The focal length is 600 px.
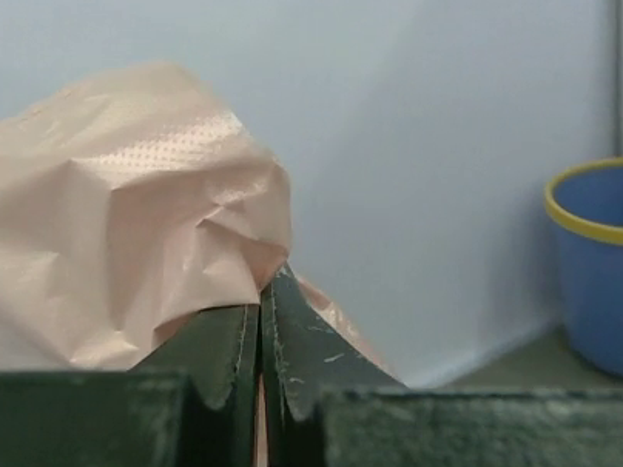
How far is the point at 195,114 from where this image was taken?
115 mm

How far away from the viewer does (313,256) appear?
2.817 ft

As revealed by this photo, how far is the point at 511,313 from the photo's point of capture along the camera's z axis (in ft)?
3.53

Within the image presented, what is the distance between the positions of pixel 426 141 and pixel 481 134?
0.328 ft

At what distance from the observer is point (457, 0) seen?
81.7cm

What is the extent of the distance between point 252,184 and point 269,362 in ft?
0.12

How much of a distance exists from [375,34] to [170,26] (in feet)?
0.90

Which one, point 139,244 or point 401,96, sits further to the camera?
point 401,96

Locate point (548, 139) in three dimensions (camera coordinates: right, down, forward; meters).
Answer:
(0.373, -0.150, 0.980)

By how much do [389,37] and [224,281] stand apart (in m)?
0.74

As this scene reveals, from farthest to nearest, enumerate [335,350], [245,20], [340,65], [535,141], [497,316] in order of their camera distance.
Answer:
[497,316], [535,141], [340,65], [245,20], [335,350]

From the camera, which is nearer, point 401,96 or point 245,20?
point 245,20

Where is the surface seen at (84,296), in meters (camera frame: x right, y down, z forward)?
(-0.042, 0.012, 0.109)

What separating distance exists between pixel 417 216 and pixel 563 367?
1.147 feet

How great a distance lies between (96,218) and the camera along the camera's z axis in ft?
0.34

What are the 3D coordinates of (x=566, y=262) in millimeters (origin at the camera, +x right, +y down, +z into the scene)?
(373, 42, 923)

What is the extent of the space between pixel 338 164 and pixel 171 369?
75.6 cm

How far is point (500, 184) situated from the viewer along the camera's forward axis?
0.97m

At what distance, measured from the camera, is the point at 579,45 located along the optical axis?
94.3 centimetres

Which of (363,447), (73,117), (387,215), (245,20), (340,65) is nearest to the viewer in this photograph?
(363,447)

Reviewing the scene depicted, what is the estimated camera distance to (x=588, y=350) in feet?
3.17

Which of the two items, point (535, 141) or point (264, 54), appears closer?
point (264, 54)

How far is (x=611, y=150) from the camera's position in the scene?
3.441 ft
